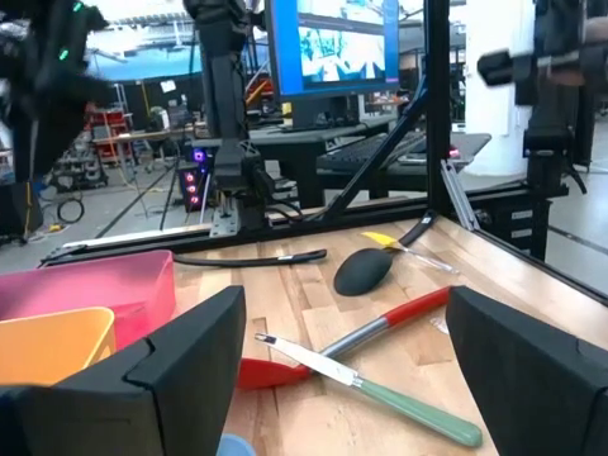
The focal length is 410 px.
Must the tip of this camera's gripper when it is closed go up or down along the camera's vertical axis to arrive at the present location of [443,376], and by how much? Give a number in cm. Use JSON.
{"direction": "down", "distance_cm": 9.9}

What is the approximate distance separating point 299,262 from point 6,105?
1.289 feet

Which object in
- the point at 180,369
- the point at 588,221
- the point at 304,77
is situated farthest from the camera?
the point at 588,221

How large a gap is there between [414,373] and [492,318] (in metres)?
0.270

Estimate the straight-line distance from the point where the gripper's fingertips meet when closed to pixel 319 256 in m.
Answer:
0.506

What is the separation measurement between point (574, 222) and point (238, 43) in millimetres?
2336

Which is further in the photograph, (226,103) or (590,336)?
(226,103)

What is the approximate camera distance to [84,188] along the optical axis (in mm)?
3833

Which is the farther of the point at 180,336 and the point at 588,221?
the point at 588,221

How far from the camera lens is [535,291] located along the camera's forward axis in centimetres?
44.0

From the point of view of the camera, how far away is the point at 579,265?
1883 mm

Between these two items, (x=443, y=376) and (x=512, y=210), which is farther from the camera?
(x=512, y=210)

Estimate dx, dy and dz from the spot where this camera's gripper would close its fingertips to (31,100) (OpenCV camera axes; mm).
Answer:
(-272, -142, 284)

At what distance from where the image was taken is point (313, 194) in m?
1.079

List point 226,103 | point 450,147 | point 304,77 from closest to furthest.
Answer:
point 226,103 < point 450,147 < point 304,77

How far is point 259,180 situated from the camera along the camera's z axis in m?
0.711

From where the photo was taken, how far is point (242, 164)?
670 mm

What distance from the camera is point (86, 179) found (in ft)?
12.593

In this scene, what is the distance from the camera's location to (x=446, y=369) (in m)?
0.332

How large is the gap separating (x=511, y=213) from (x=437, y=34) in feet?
1.257

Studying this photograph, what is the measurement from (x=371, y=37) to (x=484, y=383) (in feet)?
4.301

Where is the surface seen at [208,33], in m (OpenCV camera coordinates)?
(-0.143, -0.292, 0.617)

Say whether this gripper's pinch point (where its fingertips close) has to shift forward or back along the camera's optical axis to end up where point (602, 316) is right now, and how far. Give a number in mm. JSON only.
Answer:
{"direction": "forward", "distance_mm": 287}

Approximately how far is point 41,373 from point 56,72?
27.2 cm

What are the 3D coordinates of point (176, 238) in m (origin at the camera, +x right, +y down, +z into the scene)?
(-0.229, 0.020, 0.741)

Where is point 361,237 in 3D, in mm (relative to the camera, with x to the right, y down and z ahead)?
(96, 16, 681)

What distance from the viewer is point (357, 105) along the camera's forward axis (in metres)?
1.208
